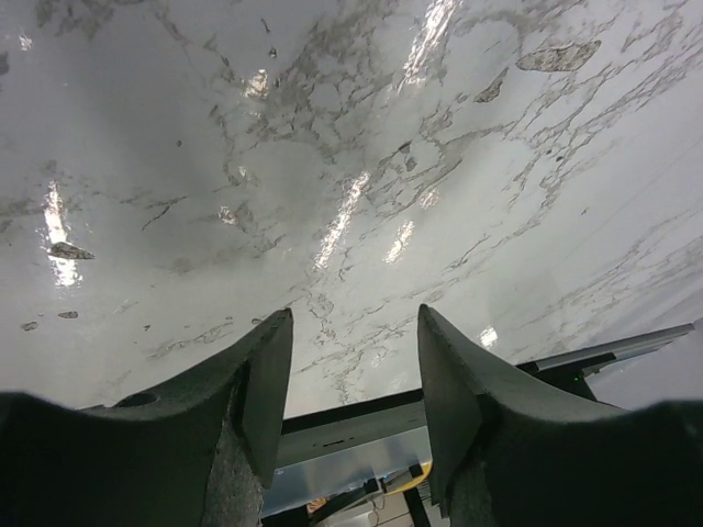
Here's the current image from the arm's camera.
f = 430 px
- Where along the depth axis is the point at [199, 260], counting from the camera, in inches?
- approximately 5.6 inches
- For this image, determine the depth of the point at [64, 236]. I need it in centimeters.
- approximately 11.5 centimeters
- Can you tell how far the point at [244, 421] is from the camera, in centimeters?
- approximately 8.7 centimeters
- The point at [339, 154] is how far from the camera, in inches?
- approximately 4.9 inches
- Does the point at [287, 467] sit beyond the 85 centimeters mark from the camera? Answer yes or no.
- no
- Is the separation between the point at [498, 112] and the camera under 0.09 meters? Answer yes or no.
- no
